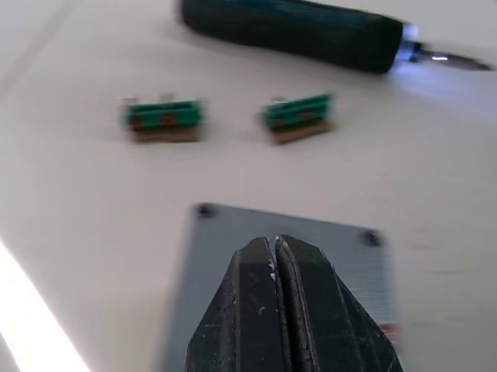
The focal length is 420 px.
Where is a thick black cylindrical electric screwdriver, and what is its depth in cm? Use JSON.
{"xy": [356, 40], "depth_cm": 29.7}
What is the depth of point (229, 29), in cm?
30.5
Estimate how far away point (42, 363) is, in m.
0.170
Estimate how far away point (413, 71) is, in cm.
33.1
